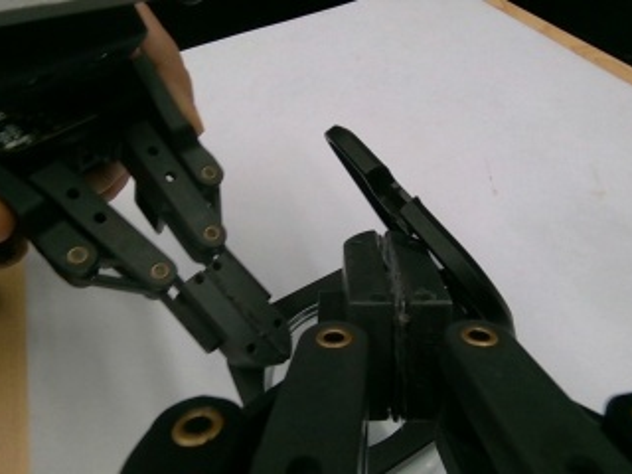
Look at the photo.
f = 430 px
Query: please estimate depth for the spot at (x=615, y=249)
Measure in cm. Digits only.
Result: 26
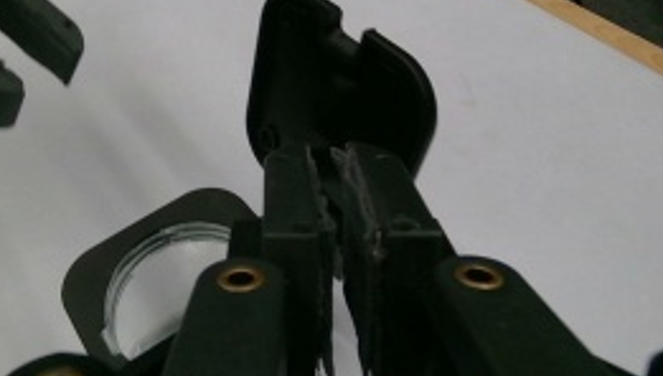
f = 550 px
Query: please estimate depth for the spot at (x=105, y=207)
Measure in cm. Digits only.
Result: 30
